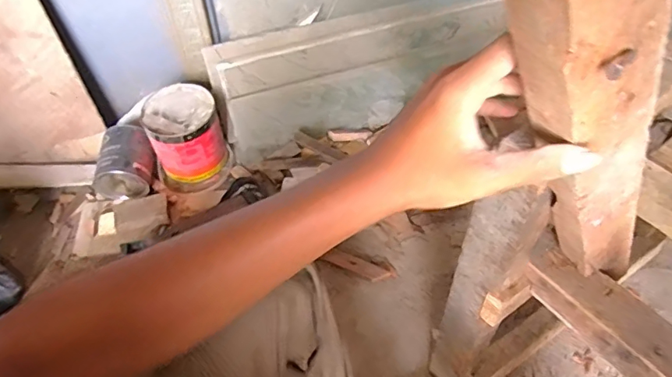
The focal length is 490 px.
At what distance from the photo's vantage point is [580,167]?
0.28 meters

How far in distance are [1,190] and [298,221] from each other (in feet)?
3.30

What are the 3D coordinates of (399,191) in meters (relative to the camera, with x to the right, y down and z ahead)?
(0.039, 0.002, 0.299)

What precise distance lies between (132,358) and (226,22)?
90.9 centimetres

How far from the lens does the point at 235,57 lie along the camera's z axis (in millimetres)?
1054

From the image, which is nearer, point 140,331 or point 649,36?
point 649,36

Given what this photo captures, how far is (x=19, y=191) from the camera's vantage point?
1.04 metres

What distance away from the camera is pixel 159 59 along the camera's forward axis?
1127 millimetres

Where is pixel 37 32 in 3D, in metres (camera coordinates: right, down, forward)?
(-0.551, -0.288, 0.903)

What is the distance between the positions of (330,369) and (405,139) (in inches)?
10.03

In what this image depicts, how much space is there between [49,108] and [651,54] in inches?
42.32

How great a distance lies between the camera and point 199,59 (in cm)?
110.2

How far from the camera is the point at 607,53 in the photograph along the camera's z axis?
0.739ft

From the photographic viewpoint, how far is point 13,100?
97.1 cm

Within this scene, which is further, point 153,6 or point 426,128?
point 153,6

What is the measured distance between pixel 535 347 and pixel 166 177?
81.8cm

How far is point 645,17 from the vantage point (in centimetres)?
22.1

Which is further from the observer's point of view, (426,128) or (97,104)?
(97,104)

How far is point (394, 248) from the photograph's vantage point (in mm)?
985

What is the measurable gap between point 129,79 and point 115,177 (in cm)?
25.7

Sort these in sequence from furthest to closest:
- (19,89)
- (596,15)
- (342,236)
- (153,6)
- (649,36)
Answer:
1. (153,6)
2. (19,89)
3. (342,236)
4. (649,36)
5. (596,15)

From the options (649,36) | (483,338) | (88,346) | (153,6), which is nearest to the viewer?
(649,36)

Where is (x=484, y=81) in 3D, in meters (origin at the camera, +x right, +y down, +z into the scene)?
(0.086, -0.062, 0.283)
